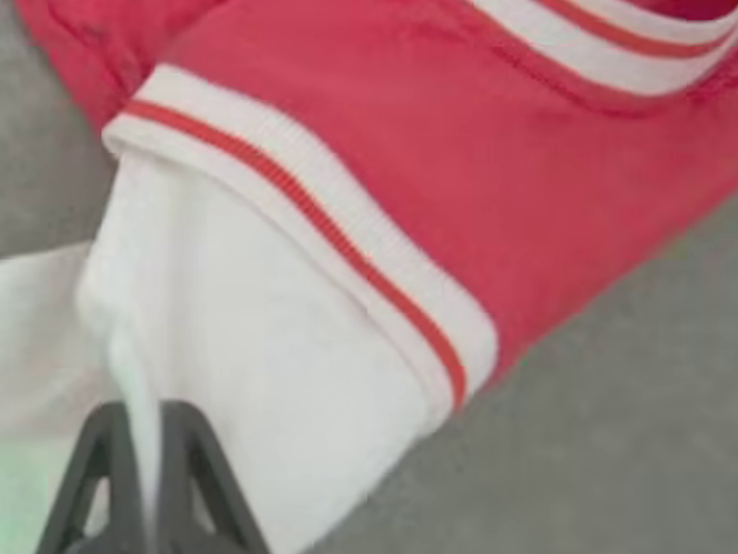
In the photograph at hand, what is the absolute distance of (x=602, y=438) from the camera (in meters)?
0.242

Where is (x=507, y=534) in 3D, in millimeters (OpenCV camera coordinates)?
(34, 66, 222)

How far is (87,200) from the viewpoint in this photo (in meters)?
0.233

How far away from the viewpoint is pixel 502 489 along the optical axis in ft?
0.746

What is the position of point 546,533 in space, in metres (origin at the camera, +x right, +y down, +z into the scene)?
(0.044, 0.066, 0.225)

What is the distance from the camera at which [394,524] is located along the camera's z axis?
215 mm

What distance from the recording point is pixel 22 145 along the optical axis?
238 mm

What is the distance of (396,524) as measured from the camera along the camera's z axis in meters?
0.215

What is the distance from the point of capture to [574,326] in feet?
0.837

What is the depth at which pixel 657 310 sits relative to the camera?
0.266 m

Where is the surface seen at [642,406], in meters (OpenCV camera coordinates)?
(0.073, 0.036, 0.250)

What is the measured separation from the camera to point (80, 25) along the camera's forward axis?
252mm
